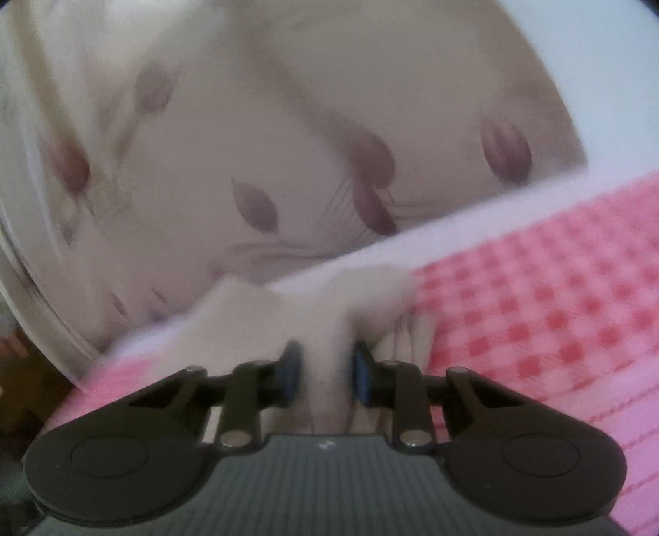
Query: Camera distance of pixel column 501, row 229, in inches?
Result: 9.2
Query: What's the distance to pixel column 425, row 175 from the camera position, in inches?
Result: 11.3
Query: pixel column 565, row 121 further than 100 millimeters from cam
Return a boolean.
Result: True
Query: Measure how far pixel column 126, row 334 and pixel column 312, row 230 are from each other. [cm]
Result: 68.4
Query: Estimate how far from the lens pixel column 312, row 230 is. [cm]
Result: 38.5
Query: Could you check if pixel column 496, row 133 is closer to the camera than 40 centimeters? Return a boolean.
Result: True
